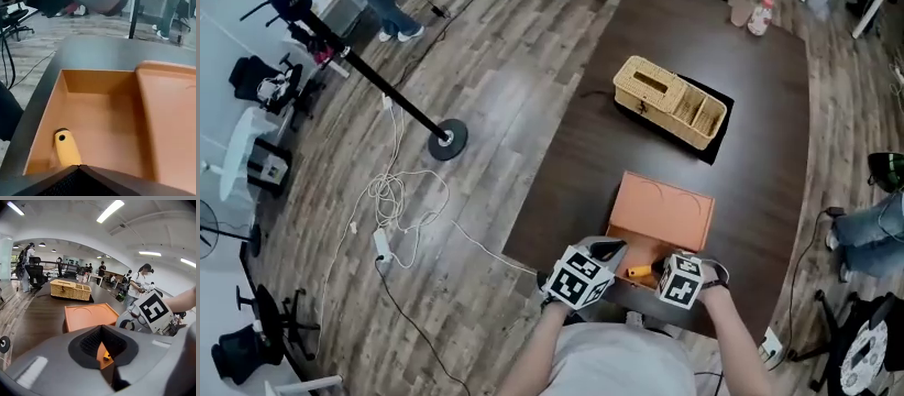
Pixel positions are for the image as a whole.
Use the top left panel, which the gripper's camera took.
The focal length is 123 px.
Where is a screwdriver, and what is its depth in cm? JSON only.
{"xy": [63, 144], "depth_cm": 15.6}
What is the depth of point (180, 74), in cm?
15.3
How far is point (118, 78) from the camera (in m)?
0.19
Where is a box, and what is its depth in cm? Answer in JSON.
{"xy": [100, 108], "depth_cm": 20.7}
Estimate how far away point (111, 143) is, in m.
0.17
